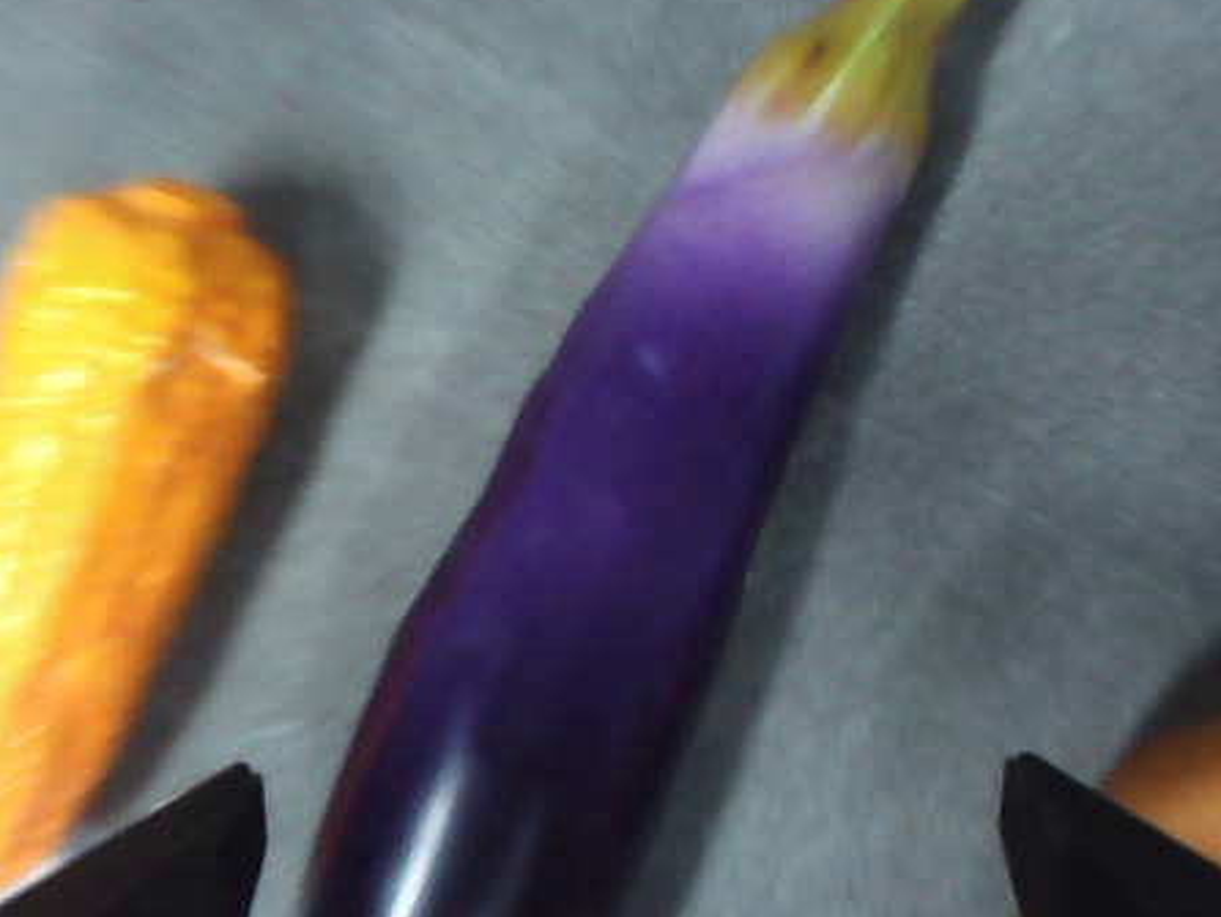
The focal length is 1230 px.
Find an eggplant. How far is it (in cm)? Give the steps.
Location: (551, 655)
Edges: (493, 472), (743, 570)
Size in pixels = √((743 - 493)² + (570 - 472)²) = 269 px
Real size ≈ 4.1 cm
Distance from the camera = focal length × real size / size in pixels = 1230 × 4.1 / 269 = 18.7 cm
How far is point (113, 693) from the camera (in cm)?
21.9
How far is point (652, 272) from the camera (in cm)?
18.5
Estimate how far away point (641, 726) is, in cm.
17.8
